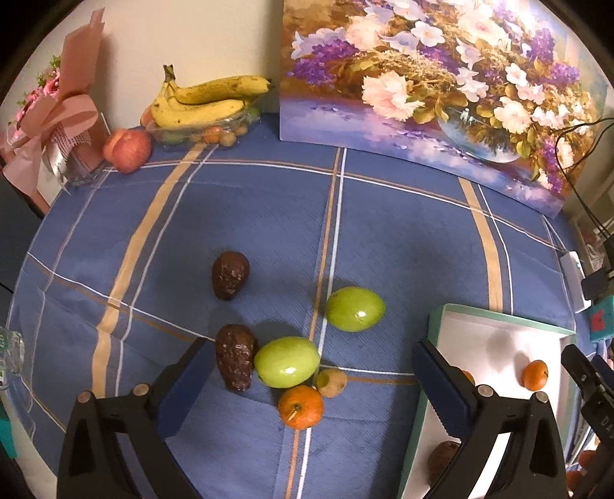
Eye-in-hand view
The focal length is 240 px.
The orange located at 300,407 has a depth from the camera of 15.2 centimeters.
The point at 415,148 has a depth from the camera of 29.2 centimeters.
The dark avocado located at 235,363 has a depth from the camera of 16.6 centimeters.
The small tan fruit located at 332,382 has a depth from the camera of 16.7 centimeters.
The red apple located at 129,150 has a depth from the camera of 26.0 centimeters.
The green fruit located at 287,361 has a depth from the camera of 16.1 centimeters.
